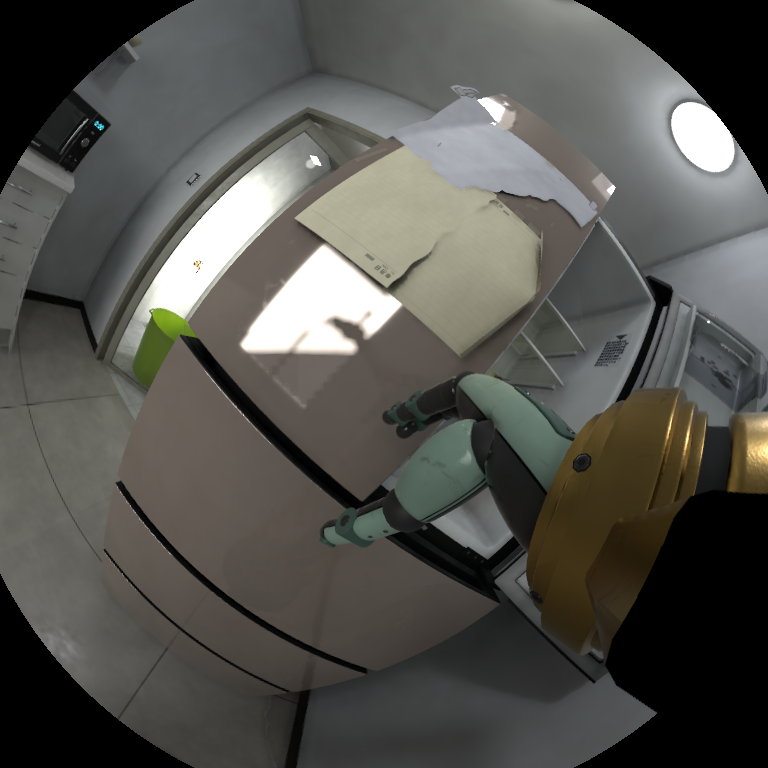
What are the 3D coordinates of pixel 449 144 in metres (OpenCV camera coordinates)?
(0.096, -0.352, 0.254)

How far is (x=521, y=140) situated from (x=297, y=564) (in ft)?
2.463

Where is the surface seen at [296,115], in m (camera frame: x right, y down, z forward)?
(-0.533, -1.636, 0.889)

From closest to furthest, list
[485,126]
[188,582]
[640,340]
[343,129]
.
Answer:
[485,126] < [188,582] < [640,340] < [343,129]

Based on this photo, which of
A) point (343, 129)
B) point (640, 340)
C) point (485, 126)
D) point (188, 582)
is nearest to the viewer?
point (485, 126)

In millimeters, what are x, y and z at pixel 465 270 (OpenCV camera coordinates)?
(88, -122, 250)

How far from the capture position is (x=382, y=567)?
27.9 cm

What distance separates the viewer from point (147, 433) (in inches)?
10.35

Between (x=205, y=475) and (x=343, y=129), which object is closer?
(x=205, y=475)

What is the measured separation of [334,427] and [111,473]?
1338 millimetres

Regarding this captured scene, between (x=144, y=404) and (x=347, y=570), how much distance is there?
372mm

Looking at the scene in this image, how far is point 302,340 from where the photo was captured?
0.265 metres

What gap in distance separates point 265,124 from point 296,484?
1963mm

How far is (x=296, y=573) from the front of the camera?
0.277 m

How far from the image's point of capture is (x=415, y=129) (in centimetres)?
24.8

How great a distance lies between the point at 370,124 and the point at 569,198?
1.389 metres

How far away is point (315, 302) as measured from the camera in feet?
0.863

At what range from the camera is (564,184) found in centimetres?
25.9

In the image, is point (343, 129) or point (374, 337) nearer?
point (374, 337)

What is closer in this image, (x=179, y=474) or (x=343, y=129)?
(x=179, y=474)

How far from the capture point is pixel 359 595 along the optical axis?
280 millimetres

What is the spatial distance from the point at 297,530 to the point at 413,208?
415mm

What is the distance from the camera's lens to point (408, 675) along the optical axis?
39.9 cm
